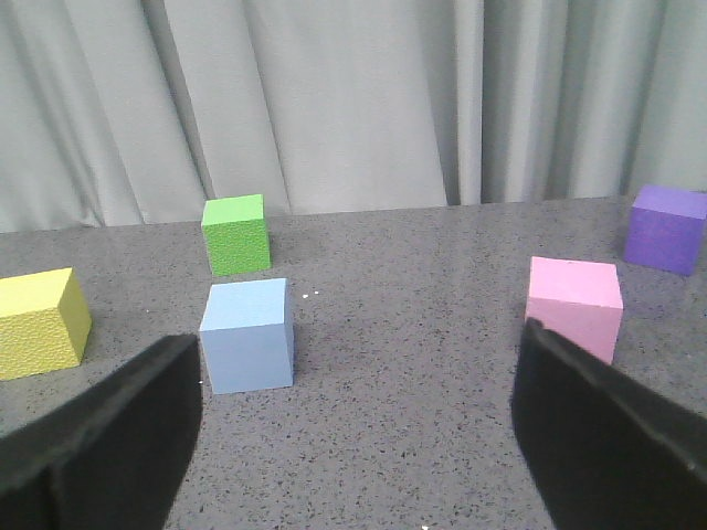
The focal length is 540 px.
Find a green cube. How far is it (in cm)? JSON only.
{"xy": [234, 226], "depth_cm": 53.9}
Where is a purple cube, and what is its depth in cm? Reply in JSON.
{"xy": [666, 226], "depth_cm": 50.1}
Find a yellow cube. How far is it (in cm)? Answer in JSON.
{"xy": [45, 317], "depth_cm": 42.4}
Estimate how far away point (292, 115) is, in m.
0.641
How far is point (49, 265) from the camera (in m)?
0.608
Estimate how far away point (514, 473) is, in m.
0.335
